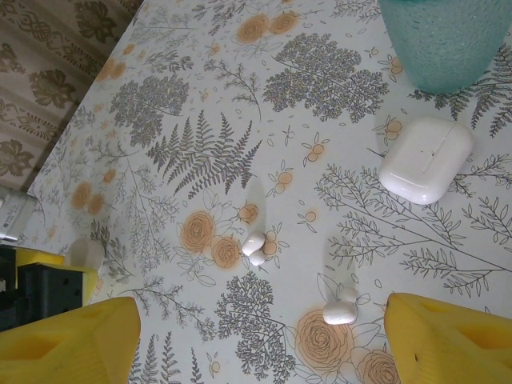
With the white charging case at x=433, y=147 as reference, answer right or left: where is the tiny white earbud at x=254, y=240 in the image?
left
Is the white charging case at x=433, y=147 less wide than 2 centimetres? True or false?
false
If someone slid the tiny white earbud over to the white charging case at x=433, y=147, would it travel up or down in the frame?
up
